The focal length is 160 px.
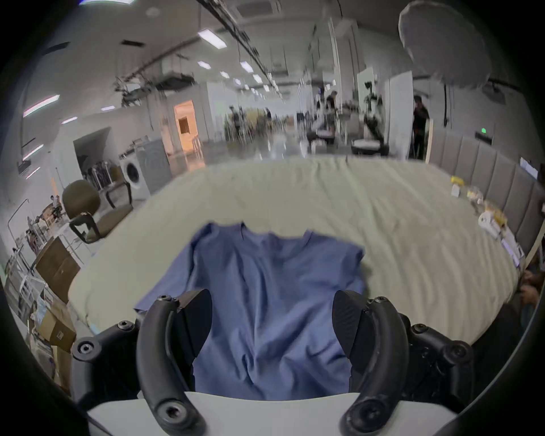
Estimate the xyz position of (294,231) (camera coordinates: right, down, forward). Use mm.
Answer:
(51, 32, 386)

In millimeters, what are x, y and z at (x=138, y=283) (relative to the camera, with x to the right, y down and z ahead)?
(-327, 157, 281)

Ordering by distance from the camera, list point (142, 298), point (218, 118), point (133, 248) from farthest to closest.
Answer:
point (218, 118), point (133, 248), point (142, 298)

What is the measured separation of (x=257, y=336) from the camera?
18.5 cm

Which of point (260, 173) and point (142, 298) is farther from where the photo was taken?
point (260, 173)

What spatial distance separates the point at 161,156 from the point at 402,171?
2.833 metres

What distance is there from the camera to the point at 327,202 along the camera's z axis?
48.2 cm

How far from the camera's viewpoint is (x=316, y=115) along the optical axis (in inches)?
134.62

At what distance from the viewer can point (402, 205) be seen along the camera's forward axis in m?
0.437

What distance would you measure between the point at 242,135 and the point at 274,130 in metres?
1.528

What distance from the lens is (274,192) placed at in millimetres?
575

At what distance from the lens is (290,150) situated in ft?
11.543

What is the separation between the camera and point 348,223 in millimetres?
391

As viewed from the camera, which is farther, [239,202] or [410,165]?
[410,165]

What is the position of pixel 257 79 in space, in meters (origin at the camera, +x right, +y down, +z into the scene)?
(-0.657, -5.755, 5.028)

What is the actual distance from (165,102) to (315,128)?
21.616 feet

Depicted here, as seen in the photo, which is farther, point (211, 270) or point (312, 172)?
point (312, 172)

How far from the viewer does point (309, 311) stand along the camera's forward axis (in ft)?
0.670

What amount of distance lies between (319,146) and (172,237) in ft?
11.064

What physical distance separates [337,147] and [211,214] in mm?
3810

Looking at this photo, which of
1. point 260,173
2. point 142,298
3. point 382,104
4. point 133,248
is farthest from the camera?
point 382,104

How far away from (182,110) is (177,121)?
52.6cm

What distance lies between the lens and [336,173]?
0.697 metres
